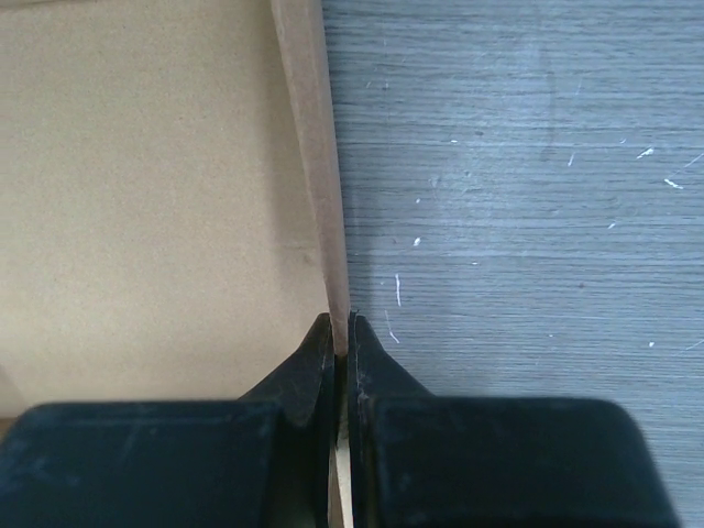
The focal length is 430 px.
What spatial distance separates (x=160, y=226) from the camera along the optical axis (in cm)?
16.2

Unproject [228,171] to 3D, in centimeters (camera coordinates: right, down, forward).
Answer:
(-4.1, -3.4, 14.9)

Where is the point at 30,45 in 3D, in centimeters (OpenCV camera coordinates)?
(-10.1, -7.1, 13.7)

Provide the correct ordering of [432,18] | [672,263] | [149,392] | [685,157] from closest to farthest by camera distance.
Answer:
[432,18] → [685,157] → [672,263] → [149,392]

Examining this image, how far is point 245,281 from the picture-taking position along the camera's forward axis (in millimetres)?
172

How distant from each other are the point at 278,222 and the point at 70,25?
0.290 feet

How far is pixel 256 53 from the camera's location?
0.132 m

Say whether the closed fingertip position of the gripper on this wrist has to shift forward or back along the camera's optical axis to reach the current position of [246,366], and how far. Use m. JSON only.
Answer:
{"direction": "forward", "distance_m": 0.047}

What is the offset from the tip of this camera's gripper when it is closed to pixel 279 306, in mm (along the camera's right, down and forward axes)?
(-25, -3, 27)

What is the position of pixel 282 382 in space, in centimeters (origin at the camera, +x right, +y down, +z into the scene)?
(-1.3, 2.3, 8.8)

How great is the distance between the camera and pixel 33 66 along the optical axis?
139 mm

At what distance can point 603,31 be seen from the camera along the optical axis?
13.2cm

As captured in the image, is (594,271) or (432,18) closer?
(432,18)

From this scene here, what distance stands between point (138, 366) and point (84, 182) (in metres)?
0.091

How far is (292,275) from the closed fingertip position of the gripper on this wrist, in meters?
0.031

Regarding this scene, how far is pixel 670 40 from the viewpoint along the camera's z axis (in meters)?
0.133

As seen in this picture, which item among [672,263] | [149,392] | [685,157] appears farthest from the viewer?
[149,392]

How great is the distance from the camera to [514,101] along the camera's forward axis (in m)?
0.144

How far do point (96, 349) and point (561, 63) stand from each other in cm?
22.0

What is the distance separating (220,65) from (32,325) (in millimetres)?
149

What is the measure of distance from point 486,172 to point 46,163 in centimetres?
15.9

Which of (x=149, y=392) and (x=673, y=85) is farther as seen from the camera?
(x=149, y=392)

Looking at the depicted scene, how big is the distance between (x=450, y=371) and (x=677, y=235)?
0.363 feet

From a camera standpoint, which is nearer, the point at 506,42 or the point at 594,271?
the point at 506,42

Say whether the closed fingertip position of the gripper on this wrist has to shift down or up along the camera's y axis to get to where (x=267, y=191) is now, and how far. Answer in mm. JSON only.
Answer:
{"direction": "up", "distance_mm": 45}

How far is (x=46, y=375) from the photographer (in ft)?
0.692

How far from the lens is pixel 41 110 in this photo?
14.5 centimetres
